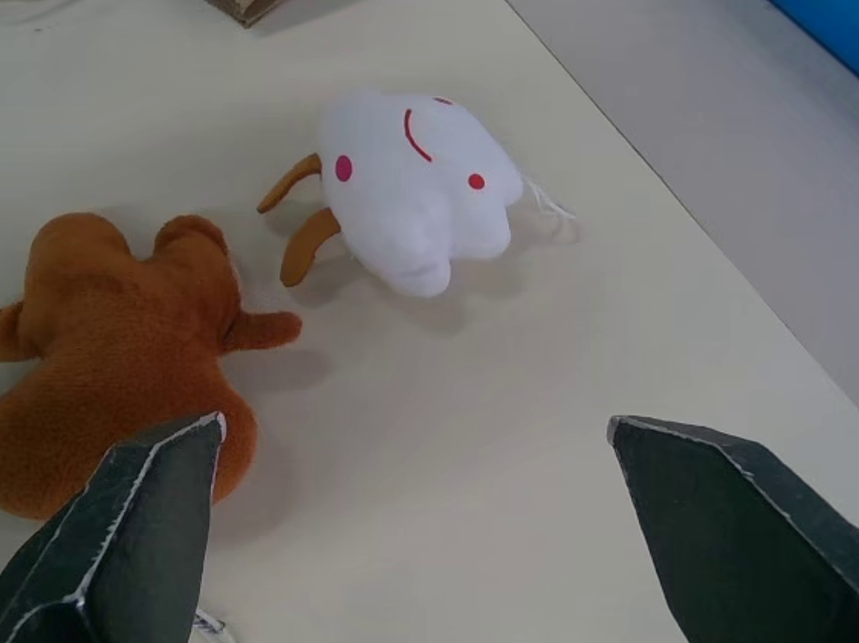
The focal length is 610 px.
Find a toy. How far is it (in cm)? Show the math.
Location: (419, 182)
Edges: (385, 281), (398, 95)
Apparent size = sqrt((398 - 385)**2 + (281 - 95)**2) = 186 px
Actual size ~ 6.9 cm
Distance from the camera = focal length * actual size / apparent size = 610 * 6.9 / 186 = 22.6 cm
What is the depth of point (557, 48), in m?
0.329
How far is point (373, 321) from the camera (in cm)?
23.3
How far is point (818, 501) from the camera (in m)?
0.066
